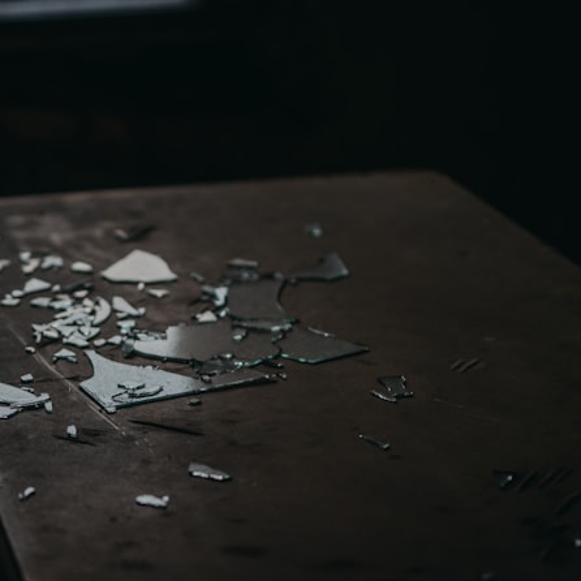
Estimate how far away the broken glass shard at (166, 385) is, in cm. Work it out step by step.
Endpoints: (85, 355), (270, 379)
Real size ≈ 20.1 cm
Size in the image = √((270 − 85)² + (379 − 355)²) = 187 px
Focal length ≈ 1440 px
Depth = focal length × real size / size in the image = 1440 × 20.1 / 187 = 154.8 cm
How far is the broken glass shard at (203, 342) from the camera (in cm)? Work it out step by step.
Endpoints: (129, 345), (277, 349)
Real size ≈ 17.0 cm
Size in the image = √((277 − 129)² + (349 − 345)²) = 148 px
Depth = focal length × real size / size in the image = 1440 × 17.0 / 148 = 165.4 cm
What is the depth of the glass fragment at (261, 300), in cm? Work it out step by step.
Endpoints: (226, 305), (282, 305)
Real size ≈ 6.9 cm
Size in the image = 282 − 226 = 56 px
Depth = focal length × real size / size in the image = 1440 × 6.9 / 56 = 177.4 cm
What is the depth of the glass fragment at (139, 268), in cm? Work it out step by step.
Endpoints: (100, 274), (176, 274)
Real size ≈ 10.0 cm
Size in the image = 176 − 100 = 76 px
Depth = focal length × real size / size in the image = 1440 × 10.0 / 76 = 189.5 cm
